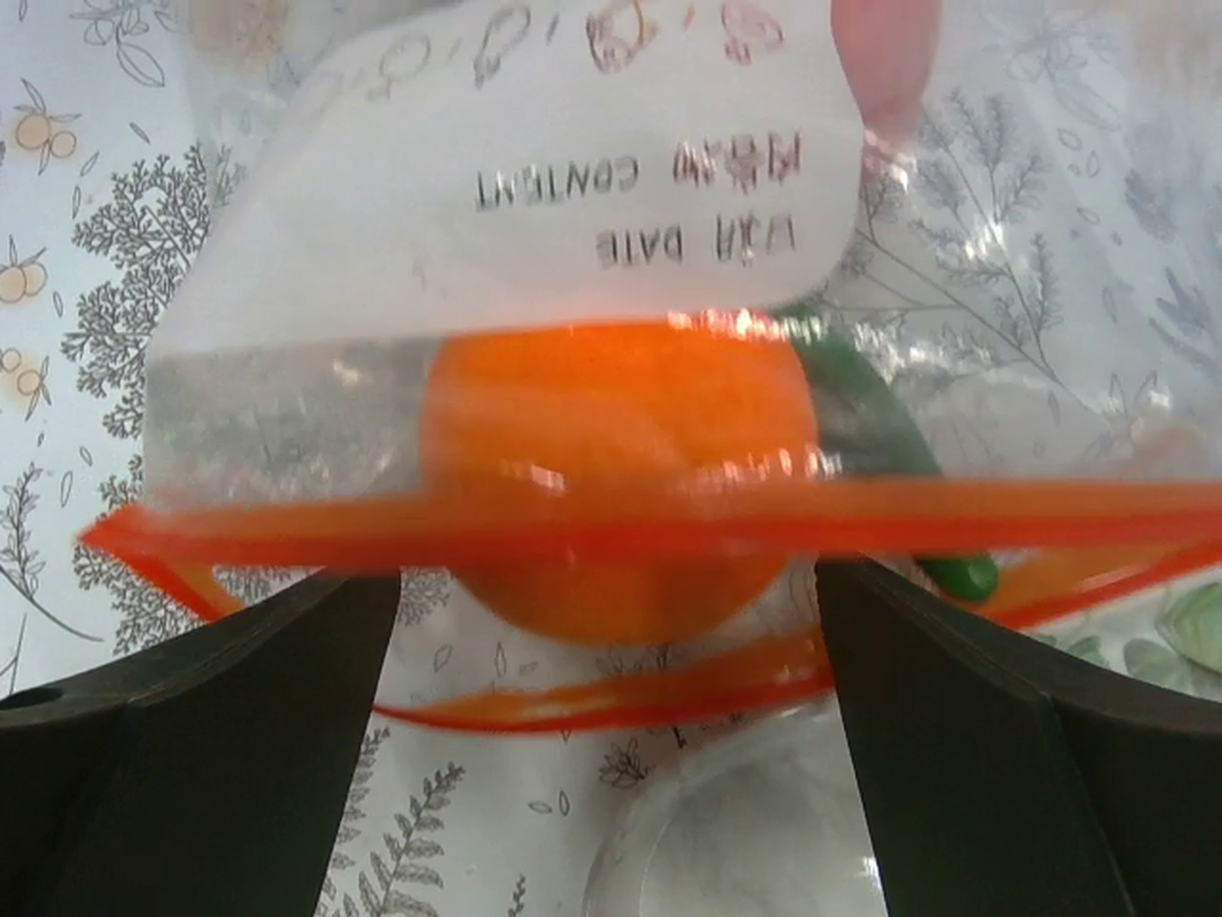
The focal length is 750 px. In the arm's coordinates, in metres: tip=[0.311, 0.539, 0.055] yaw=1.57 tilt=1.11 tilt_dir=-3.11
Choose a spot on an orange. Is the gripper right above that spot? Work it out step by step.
Orange: at (587, 409)
Where the gripper would land: (616, 577)
Gap right in the picture ≈ 0.000 m
Gap up in the picture ≈ 0.023 m
Picture right, in the arm's axes = (cos(yaw), sin(yaw)) = (cos(1.57), sin(1.57)) = (0.001, 1.000)
Picture up, in the arm's axes = (-sin(yaw), cos(yaw)) = (-1.000, 0.001)
Move = gap right × picture right + gap up × picture up = 0.000 × (0.001, 1.000) + 0.023 × (-1.000, 0.001) = (-0.023, 0.000) m
Goal = tip + move = (0.311, 0.539) + (-0.023, 0.000) = (0.288, 0.539) m
Length of the move = √((-0.023)² + 0.000²) = 0.023 m
Lined up (within 0.02 m)? 0.023 ≥ 0.02, so no
